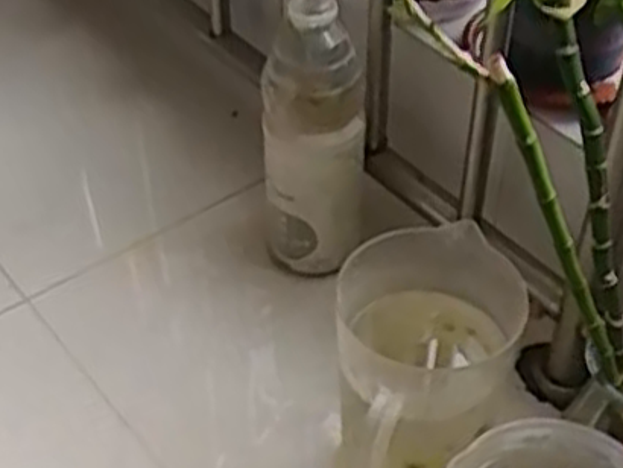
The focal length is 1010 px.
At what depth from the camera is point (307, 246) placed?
979mm

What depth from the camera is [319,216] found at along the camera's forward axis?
94.8cm

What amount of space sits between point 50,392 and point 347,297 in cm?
32.3

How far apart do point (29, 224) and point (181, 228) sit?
12.29 inches

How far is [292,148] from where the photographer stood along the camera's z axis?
89.8 cm

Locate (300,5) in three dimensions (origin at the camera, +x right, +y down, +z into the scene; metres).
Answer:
(-0.009, -0.188, 0.844)

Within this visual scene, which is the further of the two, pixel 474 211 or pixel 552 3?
pixel 474 211

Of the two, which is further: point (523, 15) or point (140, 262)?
point (140, 262)

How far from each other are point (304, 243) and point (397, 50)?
0.659ft

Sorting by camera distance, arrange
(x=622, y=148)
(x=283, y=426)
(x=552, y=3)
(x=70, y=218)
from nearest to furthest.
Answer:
(x=552, y=3)
(x=622, y=148)
(x=283, y=426)
(x=70, y=218)

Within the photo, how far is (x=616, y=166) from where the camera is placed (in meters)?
0.725

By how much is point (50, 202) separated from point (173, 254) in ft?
0.984

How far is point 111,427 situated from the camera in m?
0.881

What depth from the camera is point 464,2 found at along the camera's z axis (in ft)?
3.102

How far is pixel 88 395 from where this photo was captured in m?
0.924

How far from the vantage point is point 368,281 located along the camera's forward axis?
0.743 metres

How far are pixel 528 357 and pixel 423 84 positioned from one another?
276mm

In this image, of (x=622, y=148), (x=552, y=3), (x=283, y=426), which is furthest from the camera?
(x=283, y=426)

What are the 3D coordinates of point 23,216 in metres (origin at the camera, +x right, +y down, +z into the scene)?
(-0.367, -0.022, 1.302)

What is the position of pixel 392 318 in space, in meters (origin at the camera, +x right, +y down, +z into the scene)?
(0.062, 0.064, 0.767)

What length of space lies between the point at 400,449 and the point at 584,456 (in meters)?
0.139

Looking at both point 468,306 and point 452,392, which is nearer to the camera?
point 452,392

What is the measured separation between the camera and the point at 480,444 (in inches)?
27.83
